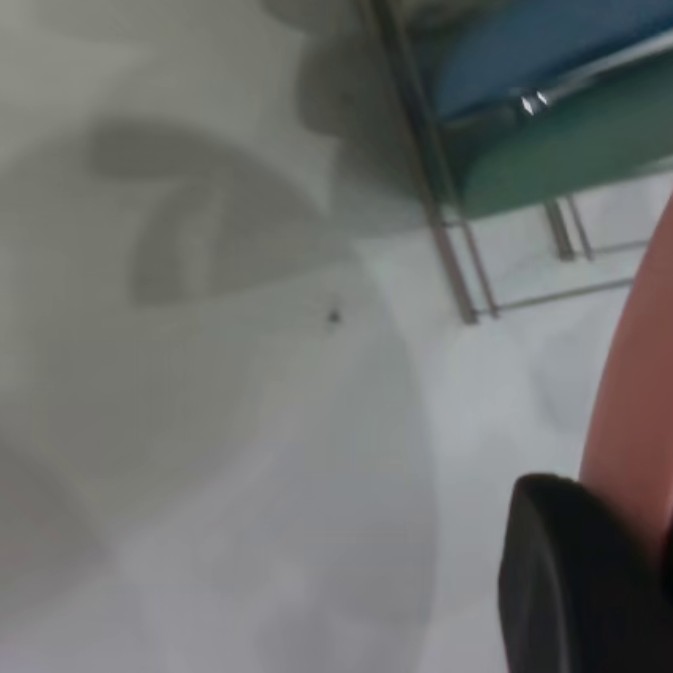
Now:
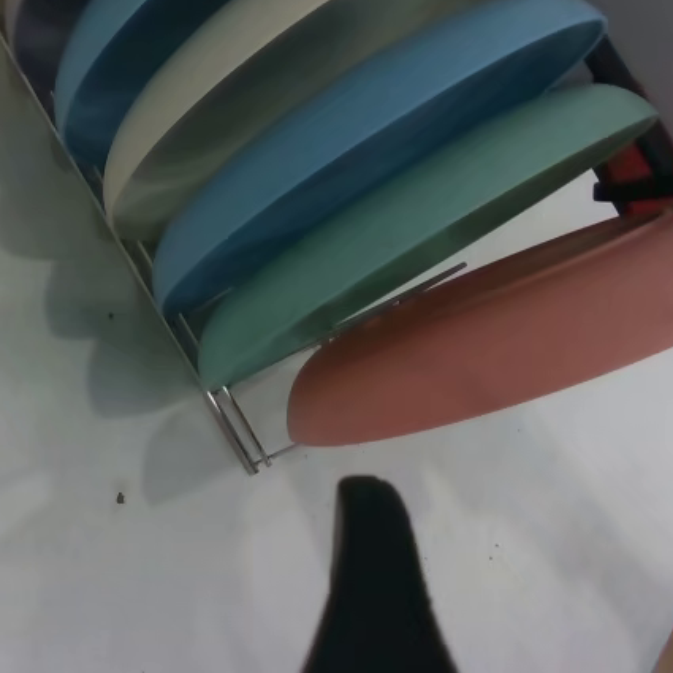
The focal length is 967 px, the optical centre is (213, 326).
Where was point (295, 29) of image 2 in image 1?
out of view
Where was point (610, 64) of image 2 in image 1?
out of view
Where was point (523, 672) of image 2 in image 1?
hidden
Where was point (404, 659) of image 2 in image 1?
on the gripper
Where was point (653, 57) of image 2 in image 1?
out of view
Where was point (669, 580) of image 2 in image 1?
out of view
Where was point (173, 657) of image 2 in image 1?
[371, 515]
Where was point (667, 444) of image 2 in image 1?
out of view
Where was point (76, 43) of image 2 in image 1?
out of view
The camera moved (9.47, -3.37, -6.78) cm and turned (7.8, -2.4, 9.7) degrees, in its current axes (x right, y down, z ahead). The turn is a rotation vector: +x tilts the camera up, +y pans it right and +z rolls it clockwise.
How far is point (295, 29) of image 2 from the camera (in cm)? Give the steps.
Same point in image 1: out of view, so can't triangulate
Estimated depth ≈ 29.7 cm
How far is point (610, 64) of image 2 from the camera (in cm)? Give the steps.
Same point in image 1: out of view, so can't triangulate
Estimated depth ≈ 128.0 cm
